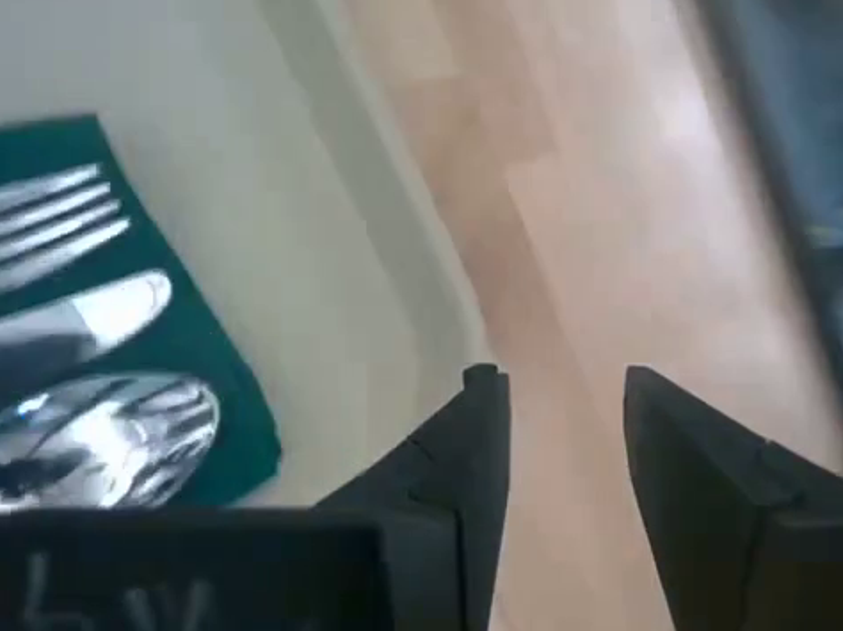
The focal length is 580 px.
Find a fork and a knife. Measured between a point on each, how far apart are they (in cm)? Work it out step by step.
Fork: at (20, 226), depth ≈ 15.8 cm
Knife: at (4, 358), depth ≈ 14.9 cm
Gap in the image plane ≈ 3.6 cm
Depth gap = 15.8 − 14.9 = 0.9 cm
Total distance = √(gap in the image plane² + depth gap²) = √(3.6² + 0.9²) = 3.7 cm
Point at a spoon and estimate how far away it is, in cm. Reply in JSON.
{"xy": [100, 445], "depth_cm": 15.3}
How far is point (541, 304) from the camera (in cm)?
28.7
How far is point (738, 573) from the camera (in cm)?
6.3
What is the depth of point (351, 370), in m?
0.218
